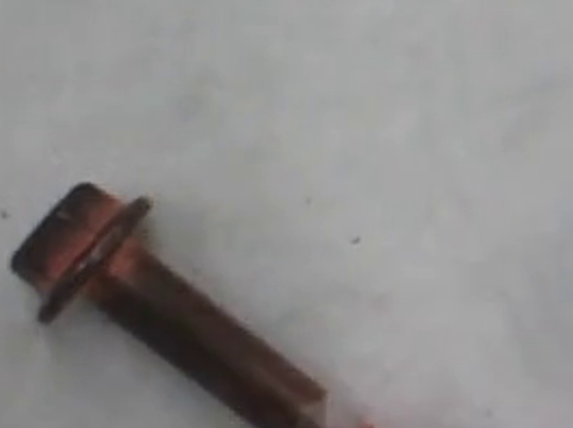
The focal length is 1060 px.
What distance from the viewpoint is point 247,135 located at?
0.154 meters

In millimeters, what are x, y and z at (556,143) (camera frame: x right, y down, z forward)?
(40, -10, 152)

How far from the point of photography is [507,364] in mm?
154

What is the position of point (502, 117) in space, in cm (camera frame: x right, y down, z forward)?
(3.2, -1.4, 15.3)

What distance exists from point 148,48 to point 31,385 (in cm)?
5.0

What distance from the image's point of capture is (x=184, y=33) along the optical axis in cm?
15.3

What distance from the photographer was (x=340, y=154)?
15.3 cm

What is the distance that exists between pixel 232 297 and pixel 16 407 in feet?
0.109

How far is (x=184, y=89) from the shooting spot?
0.503 ft

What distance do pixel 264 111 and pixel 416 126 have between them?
22mm

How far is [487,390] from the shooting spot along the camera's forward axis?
0.507ft

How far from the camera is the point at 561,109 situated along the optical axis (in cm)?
15.2

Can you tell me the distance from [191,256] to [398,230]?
30 millimetres

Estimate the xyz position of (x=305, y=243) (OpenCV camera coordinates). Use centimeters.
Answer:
(0.3, 0.4, 15.4)

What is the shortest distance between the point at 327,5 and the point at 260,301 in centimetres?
4.4

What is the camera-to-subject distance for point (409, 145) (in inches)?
6.02

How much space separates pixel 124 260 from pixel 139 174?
1.4 centimetres

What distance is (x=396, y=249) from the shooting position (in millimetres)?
154
